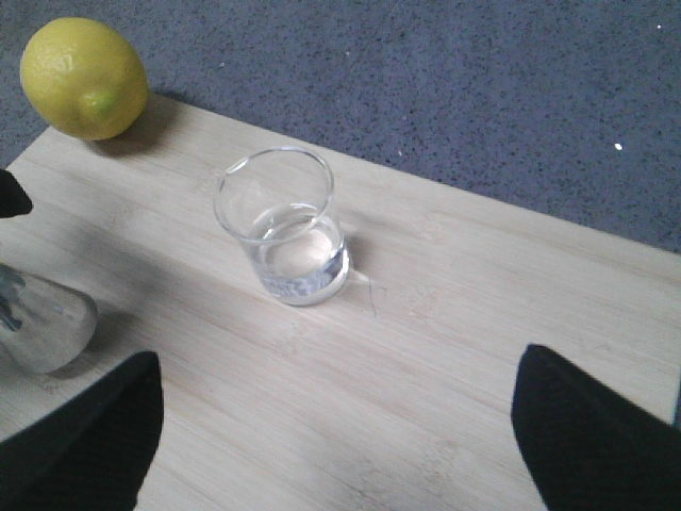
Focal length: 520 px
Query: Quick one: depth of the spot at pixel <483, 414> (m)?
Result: The depth is 0.204 m.
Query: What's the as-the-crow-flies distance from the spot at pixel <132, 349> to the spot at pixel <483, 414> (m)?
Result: Estimated: 0.158 m.
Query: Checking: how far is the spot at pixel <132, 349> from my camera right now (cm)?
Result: About 24.3 cm.
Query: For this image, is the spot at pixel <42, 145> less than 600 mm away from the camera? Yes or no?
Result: yes
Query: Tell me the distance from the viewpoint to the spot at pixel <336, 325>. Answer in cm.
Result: The camera is 23.5 cm from the spot at pixel <336, 325>.
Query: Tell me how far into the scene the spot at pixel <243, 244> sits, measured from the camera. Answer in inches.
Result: Its depth is about 8.1 in.
